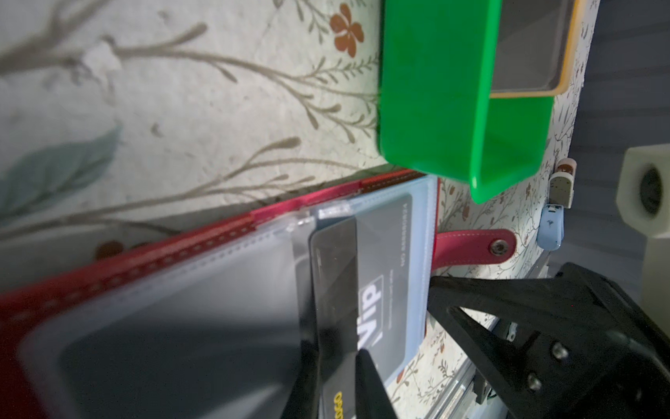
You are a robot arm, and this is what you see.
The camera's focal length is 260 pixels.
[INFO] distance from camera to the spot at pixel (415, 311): 13.5 centimetres
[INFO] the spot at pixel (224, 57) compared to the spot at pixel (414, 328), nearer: The spot at pixel (224, 57)
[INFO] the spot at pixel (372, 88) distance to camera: 9.9 centimetres
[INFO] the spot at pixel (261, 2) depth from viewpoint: 6.7 centimetres
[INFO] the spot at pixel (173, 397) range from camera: 6.0 centimetres
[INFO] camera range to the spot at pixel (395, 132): 9.6 centimetres
